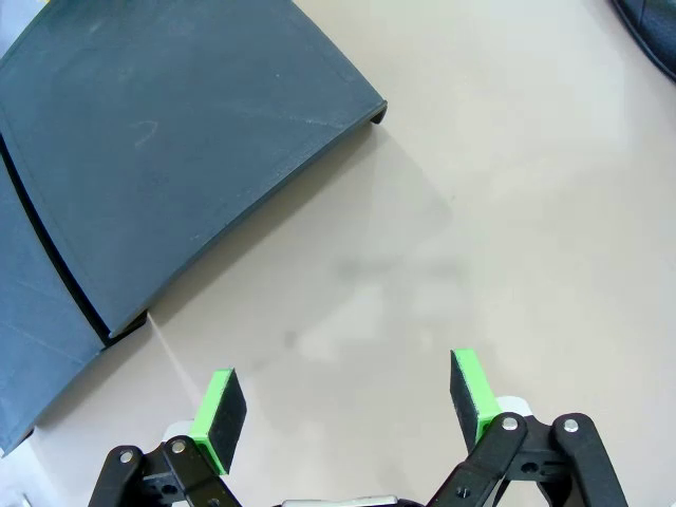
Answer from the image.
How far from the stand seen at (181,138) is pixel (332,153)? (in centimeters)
Approximately 10.5 centimetres.
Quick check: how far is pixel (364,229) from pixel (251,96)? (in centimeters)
It comes to 11.1 centimetres.
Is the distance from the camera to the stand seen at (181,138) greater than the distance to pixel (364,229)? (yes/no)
No.
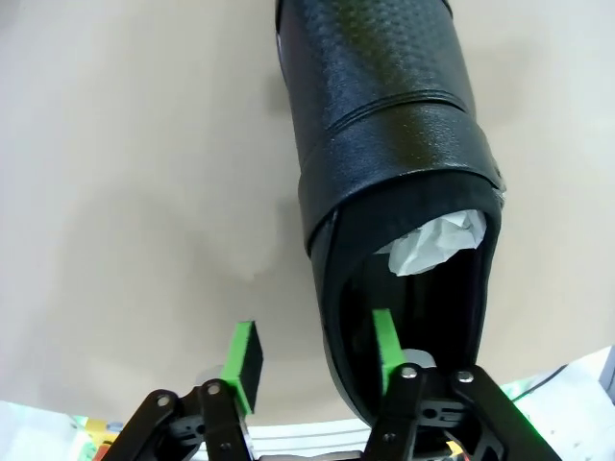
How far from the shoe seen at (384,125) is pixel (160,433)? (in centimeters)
Approximately 11.3 centimetres.
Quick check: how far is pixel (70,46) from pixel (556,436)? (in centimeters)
It comes to 63.8 centimetres.
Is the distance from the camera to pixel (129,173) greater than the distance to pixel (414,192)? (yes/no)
Yes.
